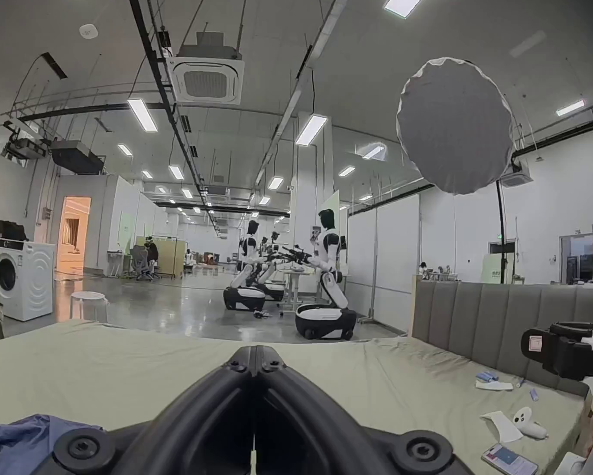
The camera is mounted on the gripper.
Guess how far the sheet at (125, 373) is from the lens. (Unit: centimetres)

Looks like 57.1 centimetres.

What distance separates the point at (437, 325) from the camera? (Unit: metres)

It's about 1.142 metres away.

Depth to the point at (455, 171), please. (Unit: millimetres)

Roughly 1323 millimetres from the viewpoint.

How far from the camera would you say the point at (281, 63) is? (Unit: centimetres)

I'd estimate 463.7 centimetres.

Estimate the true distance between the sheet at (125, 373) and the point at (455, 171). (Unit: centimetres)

roughly 190.3 centimetres

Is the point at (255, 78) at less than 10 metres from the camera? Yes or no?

yes

